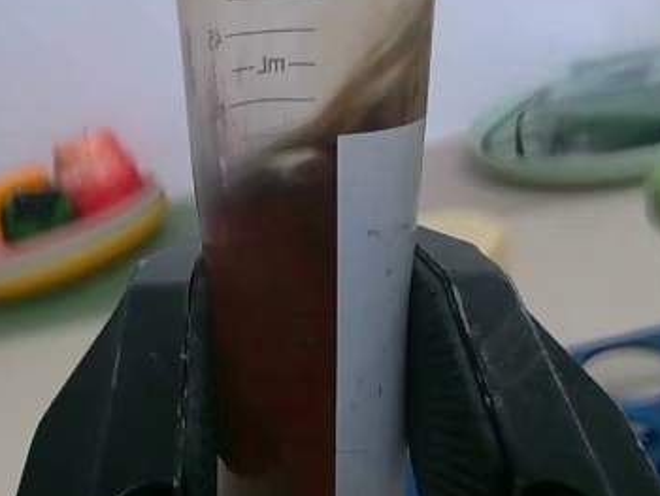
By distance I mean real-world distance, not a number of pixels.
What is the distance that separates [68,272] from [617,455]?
0.51 metres

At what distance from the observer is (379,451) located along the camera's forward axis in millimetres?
83

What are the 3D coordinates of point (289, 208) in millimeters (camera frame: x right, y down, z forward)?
(-4, -4, 71)

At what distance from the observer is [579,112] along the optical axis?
49.2cm

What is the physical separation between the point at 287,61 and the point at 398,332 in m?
0.03

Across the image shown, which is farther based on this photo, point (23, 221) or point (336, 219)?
point (23, 221)

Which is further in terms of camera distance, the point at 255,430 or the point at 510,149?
the point at 510,149

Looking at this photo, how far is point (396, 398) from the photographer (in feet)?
0.27

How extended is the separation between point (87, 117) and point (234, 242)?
613 mm

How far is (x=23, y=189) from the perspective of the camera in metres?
0.59

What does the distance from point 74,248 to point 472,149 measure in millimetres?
293

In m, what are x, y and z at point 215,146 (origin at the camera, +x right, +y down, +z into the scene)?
(-0.011, -0.010, 0.072)

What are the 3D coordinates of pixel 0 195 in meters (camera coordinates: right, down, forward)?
(-0.261, -0.041, 0.568)

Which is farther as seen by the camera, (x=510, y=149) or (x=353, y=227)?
(x=510, y=149)

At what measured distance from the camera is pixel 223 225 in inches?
2.93

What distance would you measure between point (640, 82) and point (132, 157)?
39.3cm

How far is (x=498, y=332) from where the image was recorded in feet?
0.23

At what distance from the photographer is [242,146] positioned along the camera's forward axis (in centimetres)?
7.0

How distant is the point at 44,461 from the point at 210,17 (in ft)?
0.14

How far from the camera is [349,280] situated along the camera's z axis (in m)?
0.07

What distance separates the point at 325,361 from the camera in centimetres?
7.7
